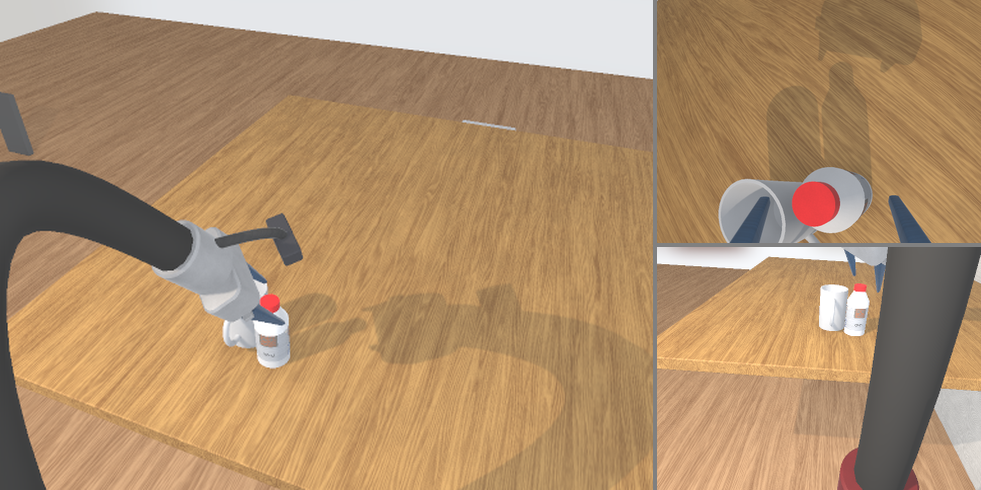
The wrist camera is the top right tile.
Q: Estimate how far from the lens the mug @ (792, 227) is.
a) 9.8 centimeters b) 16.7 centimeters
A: b
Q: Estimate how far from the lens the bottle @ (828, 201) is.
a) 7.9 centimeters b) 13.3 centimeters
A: b
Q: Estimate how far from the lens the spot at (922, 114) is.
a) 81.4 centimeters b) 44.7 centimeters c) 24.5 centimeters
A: c
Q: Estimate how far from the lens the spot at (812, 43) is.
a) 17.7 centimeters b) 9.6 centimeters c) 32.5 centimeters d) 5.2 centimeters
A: c
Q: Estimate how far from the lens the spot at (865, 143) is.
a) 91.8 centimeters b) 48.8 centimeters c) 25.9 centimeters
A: c
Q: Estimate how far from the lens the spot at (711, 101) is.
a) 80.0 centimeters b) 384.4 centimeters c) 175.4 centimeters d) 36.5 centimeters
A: d
